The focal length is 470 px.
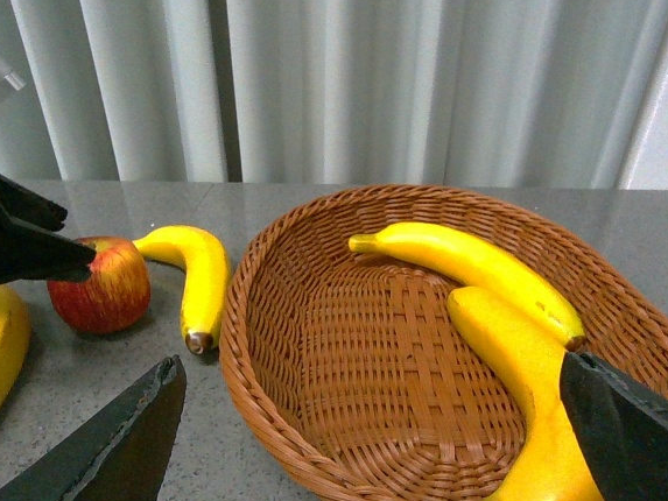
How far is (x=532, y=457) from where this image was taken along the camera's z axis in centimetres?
20.8

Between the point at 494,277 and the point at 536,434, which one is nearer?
the point at 536,434

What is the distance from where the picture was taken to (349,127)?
0.627m

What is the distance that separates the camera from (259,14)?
559mm

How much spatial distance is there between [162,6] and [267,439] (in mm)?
569

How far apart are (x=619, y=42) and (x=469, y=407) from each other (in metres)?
0.530

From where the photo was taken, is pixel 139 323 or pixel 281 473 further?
pixel 139 323

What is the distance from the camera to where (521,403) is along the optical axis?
25.1 cm

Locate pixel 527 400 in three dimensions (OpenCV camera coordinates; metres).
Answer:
(0.101, 0.078, 0.242)

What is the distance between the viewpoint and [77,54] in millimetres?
594

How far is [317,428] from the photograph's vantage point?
26.3 cm

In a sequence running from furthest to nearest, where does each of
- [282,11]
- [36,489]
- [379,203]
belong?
[282,11], [379,203], [36,489]

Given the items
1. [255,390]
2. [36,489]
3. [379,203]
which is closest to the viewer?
[36,489]

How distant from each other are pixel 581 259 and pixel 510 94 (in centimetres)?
35.0

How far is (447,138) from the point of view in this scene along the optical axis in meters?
0.656

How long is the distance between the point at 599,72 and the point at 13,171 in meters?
0.806

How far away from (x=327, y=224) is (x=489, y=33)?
1.196 ft

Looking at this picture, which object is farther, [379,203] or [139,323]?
[379,203]

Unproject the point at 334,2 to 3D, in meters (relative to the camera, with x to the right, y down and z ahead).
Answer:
(0.000, -0.288, 0.544)

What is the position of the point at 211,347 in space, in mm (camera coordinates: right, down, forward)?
(-86, 68, 322)

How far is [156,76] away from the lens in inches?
24.41

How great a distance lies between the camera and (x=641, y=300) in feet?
0.948

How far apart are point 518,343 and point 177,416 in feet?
0.756
